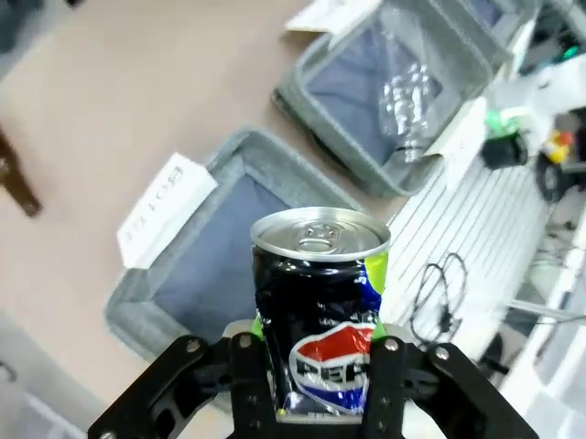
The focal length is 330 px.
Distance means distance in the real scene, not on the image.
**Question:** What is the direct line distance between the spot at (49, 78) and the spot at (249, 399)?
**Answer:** 53.9 cm

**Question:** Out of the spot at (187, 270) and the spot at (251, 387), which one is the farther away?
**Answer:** The spot at (187, 270)

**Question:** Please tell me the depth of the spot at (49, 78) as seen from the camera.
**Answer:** 35.8 cm

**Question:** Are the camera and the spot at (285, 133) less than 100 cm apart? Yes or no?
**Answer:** Yes

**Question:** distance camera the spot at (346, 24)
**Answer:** 40.8 cm

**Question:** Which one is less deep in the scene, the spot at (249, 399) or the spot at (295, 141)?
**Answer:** The spot at (249, 399)

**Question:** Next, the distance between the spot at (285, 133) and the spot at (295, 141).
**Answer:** 1.8 cm

